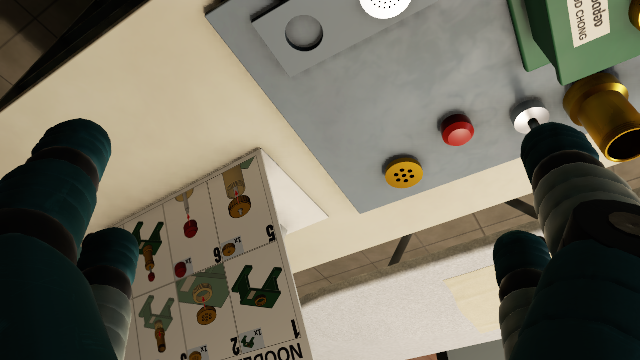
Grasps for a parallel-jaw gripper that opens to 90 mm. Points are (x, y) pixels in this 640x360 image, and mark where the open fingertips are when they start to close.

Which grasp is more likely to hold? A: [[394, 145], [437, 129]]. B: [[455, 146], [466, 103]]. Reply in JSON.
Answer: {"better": "B", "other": "finger_hits_object"}

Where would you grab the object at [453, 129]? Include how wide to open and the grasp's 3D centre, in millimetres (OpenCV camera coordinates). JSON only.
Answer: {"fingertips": [[432, 134], [478, 117]], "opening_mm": 63, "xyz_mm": [185, -73, 570]}

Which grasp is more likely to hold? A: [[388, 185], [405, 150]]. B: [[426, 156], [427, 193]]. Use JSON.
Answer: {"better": "A", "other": "slips"}

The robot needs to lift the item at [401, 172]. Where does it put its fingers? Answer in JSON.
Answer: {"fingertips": [[377, 174], [428, 164]]}

